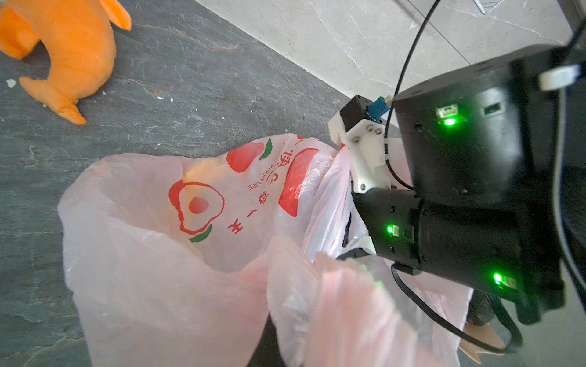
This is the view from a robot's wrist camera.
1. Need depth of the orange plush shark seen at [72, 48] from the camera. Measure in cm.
The camera is 21.5 centimeters from the orange plush shark seen at [72, 48].
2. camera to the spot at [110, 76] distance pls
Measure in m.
It's 0.268 meters away.
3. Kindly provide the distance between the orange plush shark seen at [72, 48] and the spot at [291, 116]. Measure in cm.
Around 30.9 centimeters, point to point.
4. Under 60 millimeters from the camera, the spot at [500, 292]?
Nope
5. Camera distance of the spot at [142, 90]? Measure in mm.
Roughly 282 millimeters.
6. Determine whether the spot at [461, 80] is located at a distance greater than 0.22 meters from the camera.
Nope
